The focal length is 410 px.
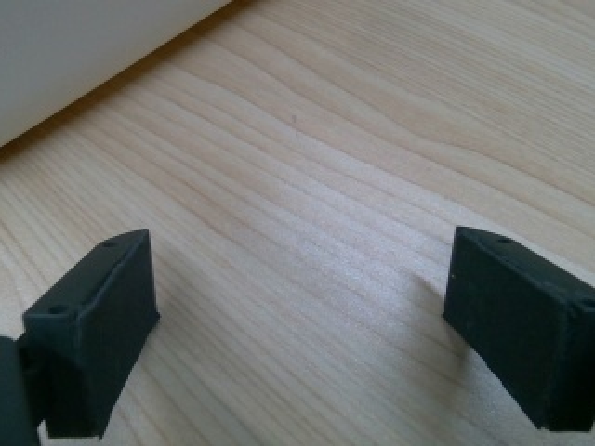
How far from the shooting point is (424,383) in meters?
0.101

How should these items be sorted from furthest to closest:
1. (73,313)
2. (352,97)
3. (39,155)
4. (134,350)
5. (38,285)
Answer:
(352,97) → (39,155) → (38,285) → (134,350) → (73,313)

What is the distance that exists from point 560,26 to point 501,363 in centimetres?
16.1

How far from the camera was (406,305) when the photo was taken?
111 millimetres

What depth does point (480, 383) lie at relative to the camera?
10.2 cm

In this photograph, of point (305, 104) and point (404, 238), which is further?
point (305, 104)

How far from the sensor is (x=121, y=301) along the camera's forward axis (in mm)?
72

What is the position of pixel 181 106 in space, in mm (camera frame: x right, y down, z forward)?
(-41, -41, 140)

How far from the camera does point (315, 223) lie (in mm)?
121

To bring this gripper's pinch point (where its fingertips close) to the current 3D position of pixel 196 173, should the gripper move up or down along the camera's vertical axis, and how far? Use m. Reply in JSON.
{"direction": "up", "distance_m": 0.022}

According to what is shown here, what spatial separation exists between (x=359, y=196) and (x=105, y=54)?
3.59 inches

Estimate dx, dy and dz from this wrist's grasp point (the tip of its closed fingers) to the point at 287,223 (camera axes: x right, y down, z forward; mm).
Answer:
(-3, -6, 7)

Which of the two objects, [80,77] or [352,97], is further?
[352,97]

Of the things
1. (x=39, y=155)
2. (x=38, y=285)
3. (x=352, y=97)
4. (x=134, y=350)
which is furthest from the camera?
(x=352, y=97)

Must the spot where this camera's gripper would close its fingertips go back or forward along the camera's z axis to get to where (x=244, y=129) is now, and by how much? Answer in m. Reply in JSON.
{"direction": "forward", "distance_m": 0.024}

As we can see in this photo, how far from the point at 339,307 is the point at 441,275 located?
1.21 inches

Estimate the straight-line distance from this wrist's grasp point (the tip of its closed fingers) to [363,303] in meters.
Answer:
0.023

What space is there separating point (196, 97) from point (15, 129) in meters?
0.058

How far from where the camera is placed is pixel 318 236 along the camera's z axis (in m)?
0.119

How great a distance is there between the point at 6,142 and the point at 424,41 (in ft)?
0.512

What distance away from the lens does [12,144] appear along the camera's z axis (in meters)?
0.128

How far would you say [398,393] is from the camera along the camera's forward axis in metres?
0.099

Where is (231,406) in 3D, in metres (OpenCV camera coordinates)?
(-0.016, 0.043, 0.095)

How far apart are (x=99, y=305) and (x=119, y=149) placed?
0.081m

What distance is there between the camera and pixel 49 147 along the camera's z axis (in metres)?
0.128

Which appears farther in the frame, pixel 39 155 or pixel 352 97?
pixel 352 97

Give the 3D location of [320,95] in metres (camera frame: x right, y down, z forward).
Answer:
(0.008, -0.046, 0.147)
